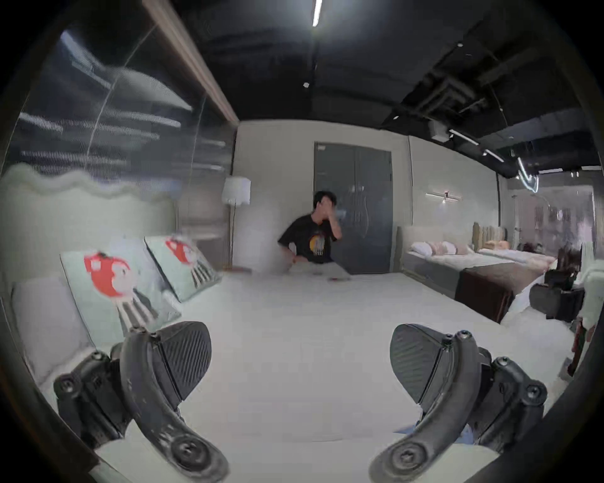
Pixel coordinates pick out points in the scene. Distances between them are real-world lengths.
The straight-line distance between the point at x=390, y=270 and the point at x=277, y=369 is 3140 millimeters.
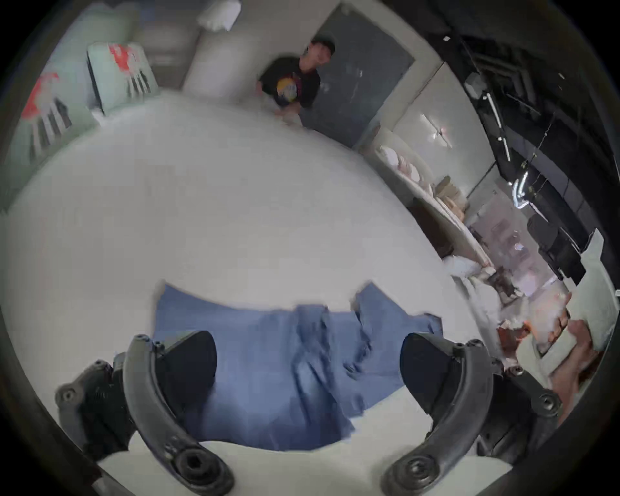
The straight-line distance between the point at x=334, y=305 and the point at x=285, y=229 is 156 millimeters.
